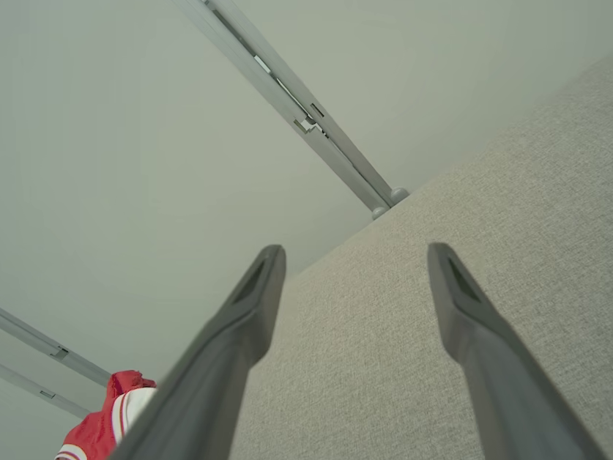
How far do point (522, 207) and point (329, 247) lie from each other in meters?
0.583

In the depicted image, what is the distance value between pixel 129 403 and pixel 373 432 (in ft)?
1.364

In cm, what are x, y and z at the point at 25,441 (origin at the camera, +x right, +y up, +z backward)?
(-67.6, -51.0, -90.5)

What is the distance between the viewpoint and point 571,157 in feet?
0.886

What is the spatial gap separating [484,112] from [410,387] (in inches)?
24.55

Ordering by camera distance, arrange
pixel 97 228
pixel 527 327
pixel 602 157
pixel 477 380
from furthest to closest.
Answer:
pixel 97 228 > pixel 602 157 > pixel 527 327 > pixel 477 380

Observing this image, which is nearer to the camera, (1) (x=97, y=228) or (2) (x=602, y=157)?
(2) (x=602, y=157)

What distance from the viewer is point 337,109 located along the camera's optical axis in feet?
2.302

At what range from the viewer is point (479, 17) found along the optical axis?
59.8cm

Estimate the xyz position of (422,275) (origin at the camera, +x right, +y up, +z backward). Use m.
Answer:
(0.101, -0.040, -0.302)

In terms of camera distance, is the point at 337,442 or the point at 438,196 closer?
the point at 337,442

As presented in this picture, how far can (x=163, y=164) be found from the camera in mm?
774

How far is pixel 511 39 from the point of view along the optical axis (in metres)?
0.608

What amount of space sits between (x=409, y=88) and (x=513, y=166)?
0.407 meters

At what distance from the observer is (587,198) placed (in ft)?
0.757

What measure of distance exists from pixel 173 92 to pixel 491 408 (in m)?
0.758

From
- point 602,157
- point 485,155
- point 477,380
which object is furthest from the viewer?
point 485,155

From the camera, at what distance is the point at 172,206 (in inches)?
32.33

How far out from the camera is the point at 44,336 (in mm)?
1056

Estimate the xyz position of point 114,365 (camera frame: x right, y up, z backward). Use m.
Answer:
(-0.555, -0.396, -1.096)

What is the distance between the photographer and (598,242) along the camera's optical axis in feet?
0.667

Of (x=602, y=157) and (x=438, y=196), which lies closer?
(x=602, y=157)

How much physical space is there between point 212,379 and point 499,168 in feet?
1.148
